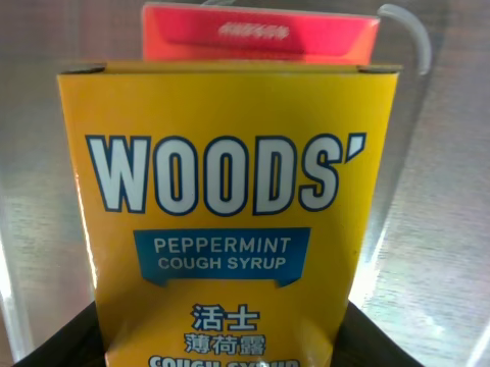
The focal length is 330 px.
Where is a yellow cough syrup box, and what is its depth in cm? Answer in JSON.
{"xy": [225, 151], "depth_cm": 5.7}
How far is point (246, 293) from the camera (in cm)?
6.7
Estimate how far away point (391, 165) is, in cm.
14.8
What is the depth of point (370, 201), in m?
0.063
